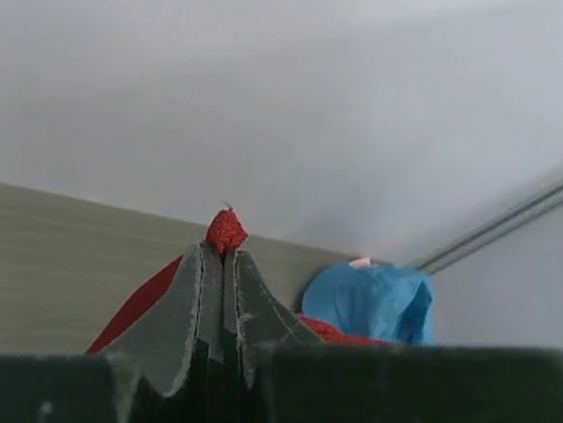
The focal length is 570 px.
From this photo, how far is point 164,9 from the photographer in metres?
0.51

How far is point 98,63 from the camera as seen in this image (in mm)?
545

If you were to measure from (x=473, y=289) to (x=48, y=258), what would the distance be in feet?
2.44

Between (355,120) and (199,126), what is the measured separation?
19.6 cm

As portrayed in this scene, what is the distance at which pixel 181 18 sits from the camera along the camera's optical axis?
1.714ft

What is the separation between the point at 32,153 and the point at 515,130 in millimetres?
637

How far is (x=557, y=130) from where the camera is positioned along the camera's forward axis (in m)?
0.84

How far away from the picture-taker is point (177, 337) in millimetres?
84

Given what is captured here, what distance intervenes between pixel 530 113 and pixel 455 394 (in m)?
0.83

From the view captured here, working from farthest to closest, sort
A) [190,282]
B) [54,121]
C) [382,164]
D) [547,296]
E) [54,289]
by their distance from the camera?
[547,296] → [382,164] → [54,289] → [54,121] → [190,282]

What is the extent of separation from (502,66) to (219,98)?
0.34m

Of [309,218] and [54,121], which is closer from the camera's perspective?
[54,121]

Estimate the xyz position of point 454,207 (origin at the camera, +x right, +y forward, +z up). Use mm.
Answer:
(286, 980, 7)

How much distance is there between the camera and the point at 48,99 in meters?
0.57

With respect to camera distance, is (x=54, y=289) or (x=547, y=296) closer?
(x=54, y=289)

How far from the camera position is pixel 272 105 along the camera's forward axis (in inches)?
25.84

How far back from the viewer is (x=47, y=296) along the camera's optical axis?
2.069 ft

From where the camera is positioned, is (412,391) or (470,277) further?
(470,277)

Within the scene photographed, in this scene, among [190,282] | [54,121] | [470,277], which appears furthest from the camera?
[470,277]

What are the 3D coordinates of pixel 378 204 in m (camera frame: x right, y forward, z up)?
(0.150, 0.915, 0.011)

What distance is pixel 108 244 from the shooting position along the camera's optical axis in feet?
2.37

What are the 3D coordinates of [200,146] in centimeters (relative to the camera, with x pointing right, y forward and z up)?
(-9.9, 69.1, 7.9)

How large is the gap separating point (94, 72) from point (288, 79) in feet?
0.68
